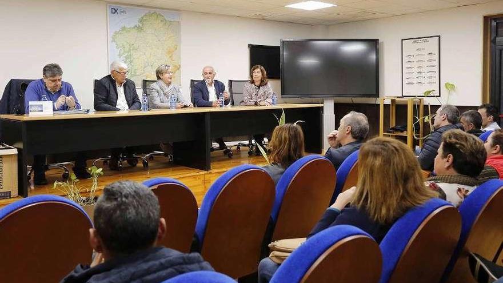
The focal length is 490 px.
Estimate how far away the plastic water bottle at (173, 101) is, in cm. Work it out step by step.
Edges: (173, 93), (173, 109)
Actual size ≈ 18.3 cm
Size in pixels = 109 − 93 = 16 px
Distance from the camera = focal length × actual size ÷ size in pixels = 490 × 18.3 ÷ 16 = 560.4 cm
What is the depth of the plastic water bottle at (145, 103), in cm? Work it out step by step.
Edges: (144, 93), (144, 111)
Actual size ≈ 19.9 cm
Size in pixels = 111 − 93 = 18 px
Distance from the camera = focal length × actual size ÷ size in pixels = 490 × 19.9 ÷ 18 = 541.7 cm
